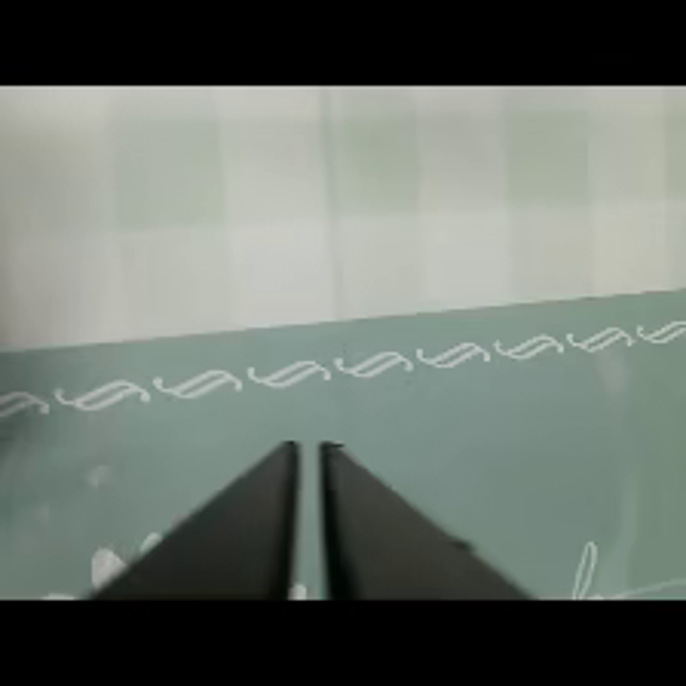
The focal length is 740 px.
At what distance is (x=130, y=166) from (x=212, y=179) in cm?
2.9

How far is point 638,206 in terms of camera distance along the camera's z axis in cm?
32.1

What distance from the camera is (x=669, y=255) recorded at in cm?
32.8

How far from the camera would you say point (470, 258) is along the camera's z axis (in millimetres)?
300

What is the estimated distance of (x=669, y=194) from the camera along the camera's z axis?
326 mm

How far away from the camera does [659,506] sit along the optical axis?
0.33 m

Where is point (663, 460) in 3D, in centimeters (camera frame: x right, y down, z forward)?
(15.5, 4.8, 33.2)

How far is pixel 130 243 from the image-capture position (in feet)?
0.86

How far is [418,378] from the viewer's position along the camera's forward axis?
29.7 centimetres

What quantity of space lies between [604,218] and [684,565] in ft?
0.53

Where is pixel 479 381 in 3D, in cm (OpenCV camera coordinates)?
(6.6, 1.1, 30.4)

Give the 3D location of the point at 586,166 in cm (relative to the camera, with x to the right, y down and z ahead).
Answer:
(11.3, -8.0, 31.3)

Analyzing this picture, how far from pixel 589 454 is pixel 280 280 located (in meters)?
0.16

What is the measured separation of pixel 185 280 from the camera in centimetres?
26.9

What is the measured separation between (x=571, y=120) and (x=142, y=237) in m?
0.18

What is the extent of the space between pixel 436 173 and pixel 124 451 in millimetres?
162

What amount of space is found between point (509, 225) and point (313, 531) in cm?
14.8

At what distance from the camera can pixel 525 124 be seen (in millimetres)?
303
